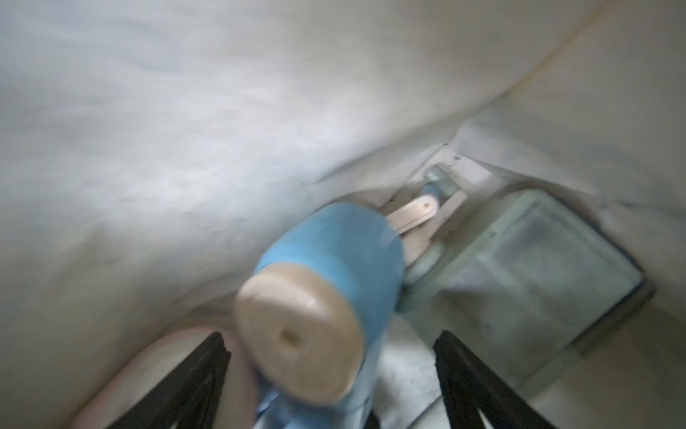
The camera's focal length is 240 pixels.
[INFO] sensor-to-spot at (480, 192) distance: 121 millimeters
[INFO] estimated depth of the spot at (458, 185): 122 millimeters
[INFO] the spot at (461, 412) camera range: 79 millimeters
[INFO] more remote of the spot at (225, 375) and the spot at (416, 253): the spot at (416, 253)
